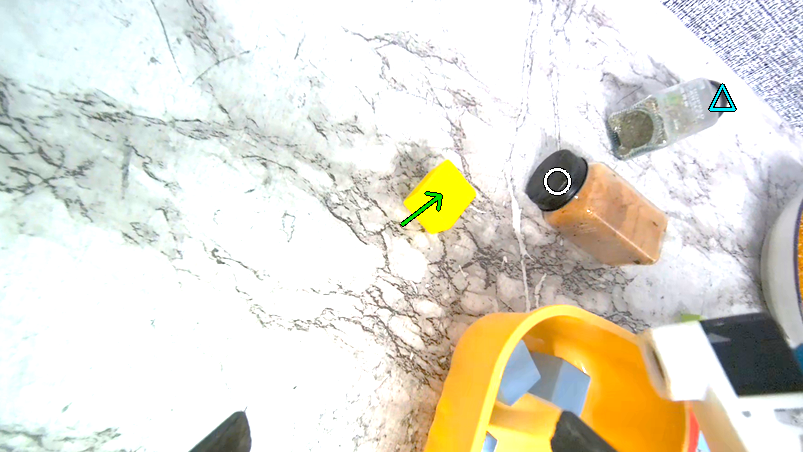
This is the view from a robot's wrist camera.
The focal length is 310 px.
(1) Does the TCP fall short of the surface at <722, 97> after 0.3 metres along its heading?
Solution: No.
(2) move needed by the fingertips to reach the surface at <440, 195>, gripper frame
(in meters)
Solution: right by 0.027, then up by 0.032, then forward by 0.121
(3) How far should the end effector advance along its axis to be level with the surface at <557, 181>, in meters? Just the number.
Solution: 0.151
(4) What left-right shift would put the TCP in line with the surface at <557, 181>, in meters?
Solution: right by 0.113
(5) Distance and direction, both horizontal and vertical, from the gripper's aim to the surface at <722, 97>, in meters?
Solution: right by 0.292, then up by 0.081
